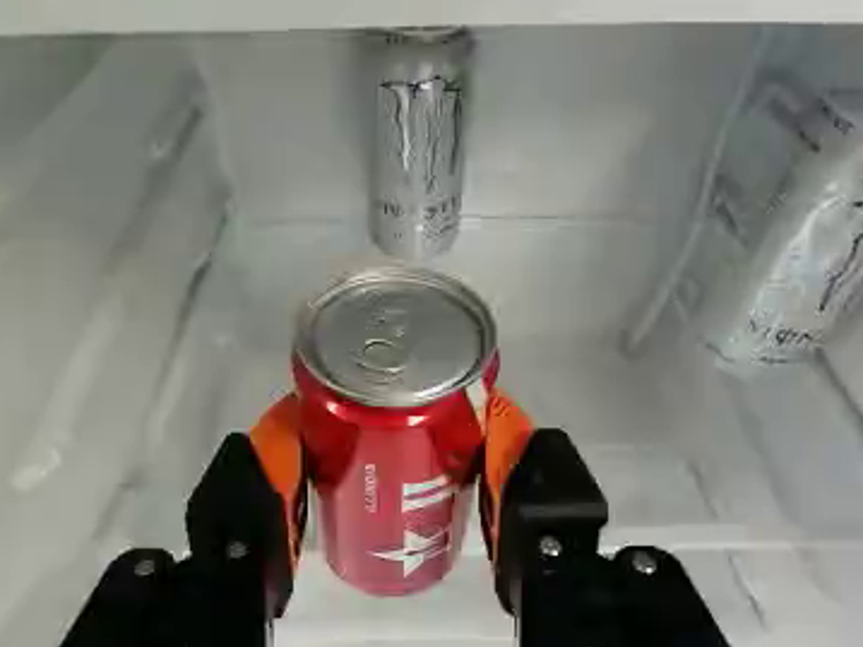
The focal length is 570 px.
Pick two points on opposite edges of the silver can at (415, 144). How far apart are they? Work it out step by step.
Actual span ~ 5.4 cm
Opposite edges: (373, 144), (462, 144)
Span in the image = 462 - 373 = 89 px
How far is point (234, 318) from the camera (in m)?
0.469
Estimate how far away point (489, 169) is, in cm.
42.2
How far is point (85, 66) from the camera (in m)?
0.250
